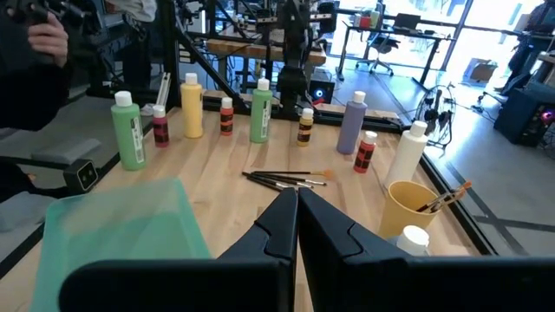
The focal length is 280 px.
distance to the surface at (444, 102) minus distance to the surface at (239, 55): 0.64 meters.
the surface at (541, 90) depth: 2.91 meters.
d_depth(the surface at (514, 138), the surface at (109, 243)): 2.52 meters.
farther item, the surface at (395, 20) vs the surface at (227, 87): The surface at (395, 20).
